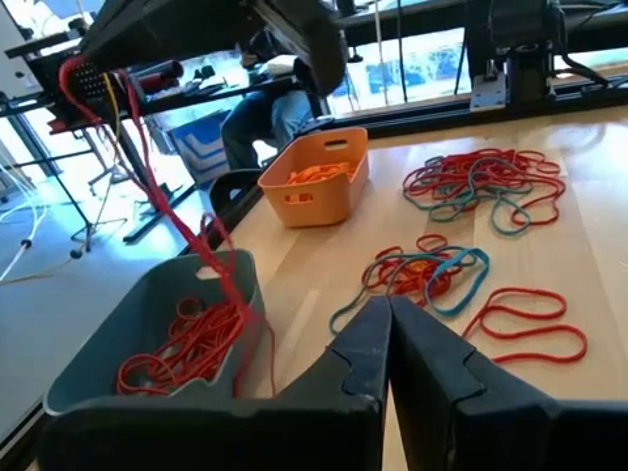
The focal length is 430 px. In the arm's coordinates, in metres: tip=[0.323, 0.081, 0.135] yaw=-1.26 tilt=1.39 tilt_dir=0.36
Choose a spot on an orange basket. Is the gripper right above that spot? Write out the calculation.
Orange basket: at (317, 203)
Going straight down, the gripper lands: below the picture
Error right in the picture ≈ -0.078 m
Error up in the picture ≈ 0.326 m
Picture right, in the arm's axes = (cos(yaw), sin(yaw)) = (cos(-1.26), sin(-1.26)) = (0.306, -0.952)
Picture up, in the arm's axes = (-sin(yaw), cos(yaw)) = (0.952, 0.306)
Move = error right × picture right + error up × picture up = -0.078 × (0.306, -0.952) + 0.326 × (0.952, 0.306) = (0.286, 0.174) m
Goal = tip + move = (0.323, 0.081) + (0.286, 0.174) = (0.609, 0.255) m
Distance to move = √(0.286² + 0.174²) = 0.335 m
Lined up (within 0.02 m)? 0.335 ≥ 0.02, so no
